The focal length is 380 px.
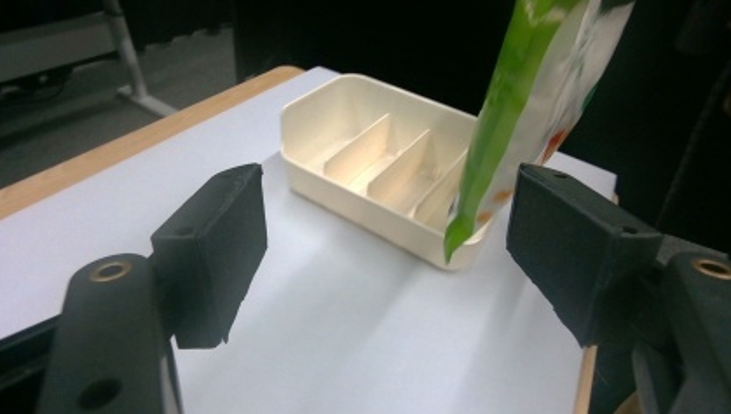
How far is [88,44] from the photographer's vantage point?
4.980ft

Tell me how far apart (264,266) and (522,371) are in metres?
0.23

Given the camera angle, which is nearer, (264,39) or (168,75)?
(264,39)

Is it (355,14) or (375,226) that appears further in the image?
(355,14)

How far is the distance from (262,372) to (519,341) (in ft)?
0.68

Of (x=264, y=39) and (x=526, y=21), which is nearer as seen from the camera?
(x=526, y=21)

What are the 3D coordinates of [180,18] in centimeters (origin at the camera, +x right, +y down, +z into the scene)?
(-114.6, -116.9, 232.8)

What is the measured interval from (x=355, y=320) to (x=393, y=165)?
0.16m

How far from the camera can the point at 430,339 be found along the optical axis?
308 millimetres

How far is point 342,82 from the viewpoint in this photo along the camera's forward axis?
17.67 inches

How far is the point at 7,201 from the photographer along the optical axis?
38.8cm

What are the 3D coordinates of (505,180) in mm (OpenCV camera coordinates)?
(80, -15, 217)

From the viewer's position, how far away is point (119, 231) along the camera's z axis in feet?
1.18

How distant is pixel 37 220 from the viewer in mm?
361

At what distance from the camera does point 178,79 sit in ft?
6.61

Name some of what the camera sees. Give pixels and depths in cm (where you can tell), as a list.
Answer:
- packet (508,109): 17.7 cm
- tray (344,184)

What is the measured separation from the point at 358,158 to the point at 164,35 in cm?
243.2

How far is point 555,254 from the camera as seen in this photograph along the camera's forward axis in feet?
0.28
